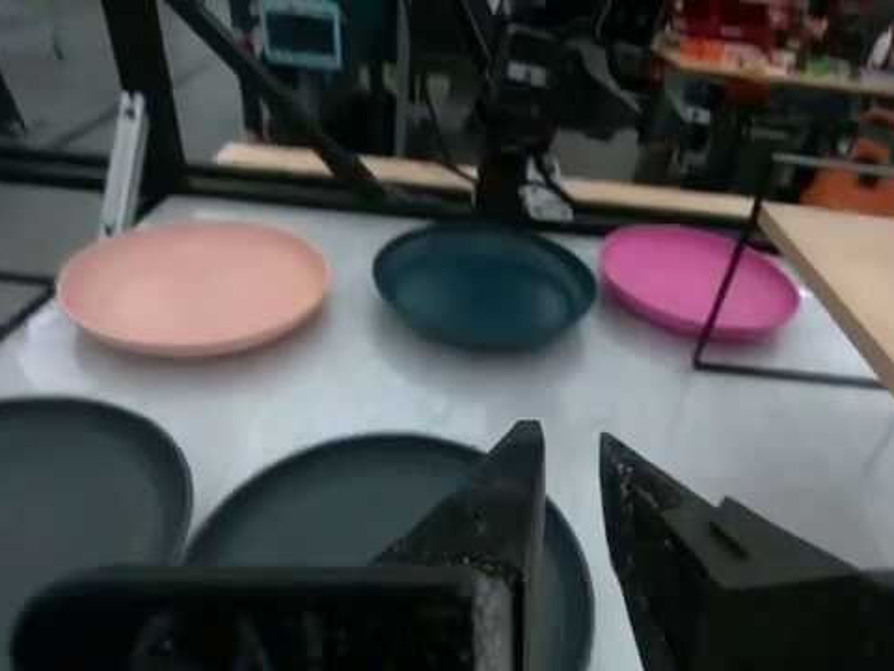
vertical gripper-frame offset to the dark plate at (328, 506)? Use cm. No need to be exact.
15 cm down
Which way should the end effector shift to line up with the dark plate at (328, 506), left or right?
left
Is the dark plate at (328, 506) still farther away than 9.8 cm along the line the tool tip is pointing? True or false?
true
